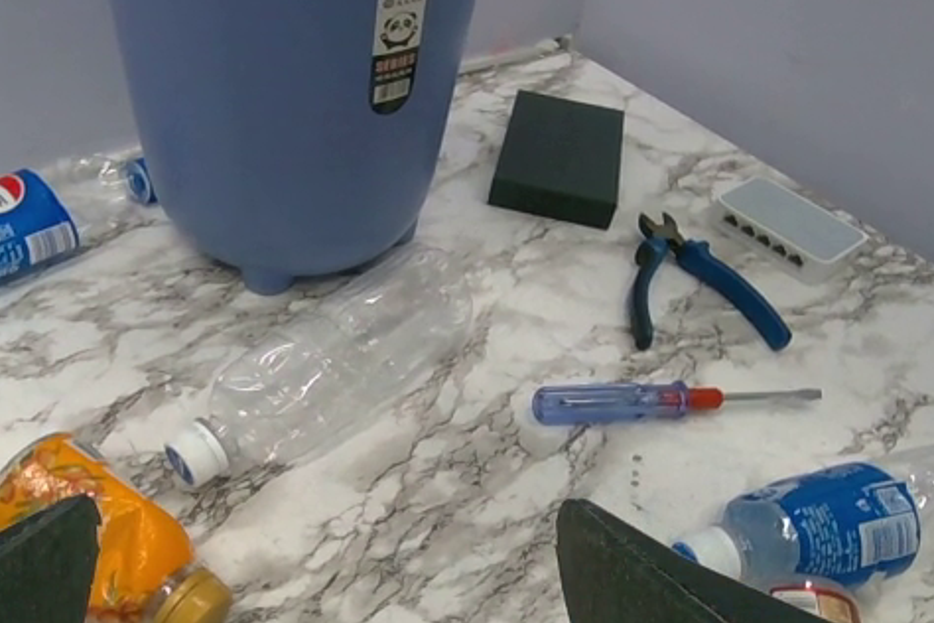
If this image were rotated 180 degrees, which side of the orange bottle at pixel (150, 586) would the gripper be on, left or right?
(a) left
(b) right
(a)
Suppose the orange bottle at pixel (150, 586) gets nudged to the left in the picture; would it end up more centred?
(a) yes
(b) no
(b)
